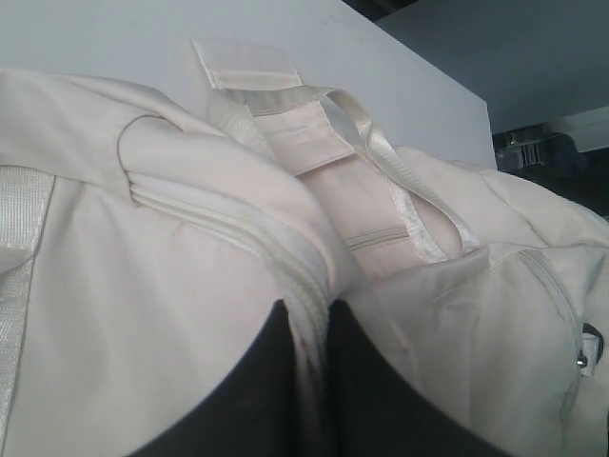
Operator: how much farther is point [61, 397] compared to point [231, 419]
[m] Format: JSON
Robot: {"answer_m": 0.113}
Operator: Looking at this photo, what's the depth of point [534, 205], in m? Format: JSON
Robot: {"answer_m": 0.369}
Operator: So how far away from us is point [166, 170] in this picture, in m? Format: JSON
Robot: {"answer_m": 0.184}
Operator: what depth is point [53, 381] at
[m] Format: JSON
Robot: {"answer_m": 0.182}
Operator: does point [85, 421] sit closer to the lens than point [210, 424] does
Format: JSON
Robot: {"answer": false}
